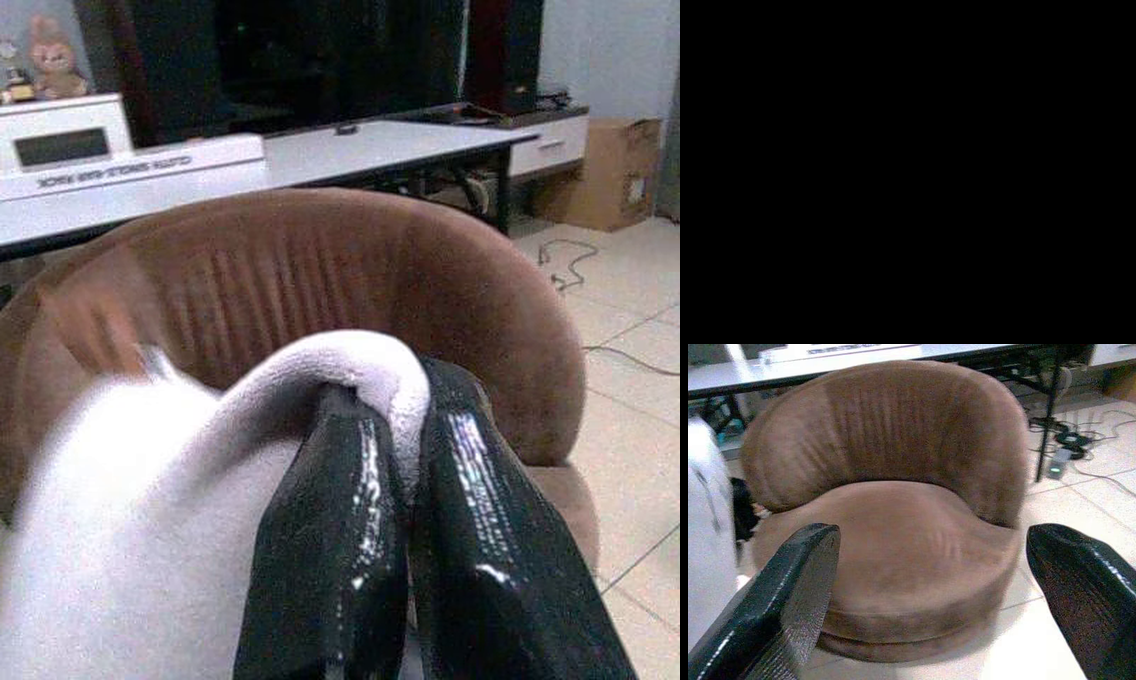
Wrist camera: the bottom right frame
Q1. Let me check the distance from point column 946, row 394 to the chair seat at pixel column 898, row 547.
A1. 0.482 meters.

Q2. Less than 0.53 meters between the lens and point column 946, row 394? Yes or no?
A2. No.

Q3. Point column 772, row 564 closer than the chair seat at pixel column 898, row 547? Yes or no?
A3. Yes.

Q4. Depth-wise, which is further back, point column 1010, row 540 or point column 929, row 609?
A4. Point column 1010, row 540.

Q5. Report the depth value at point column 933, row 394.
A5. 0.864 meters.

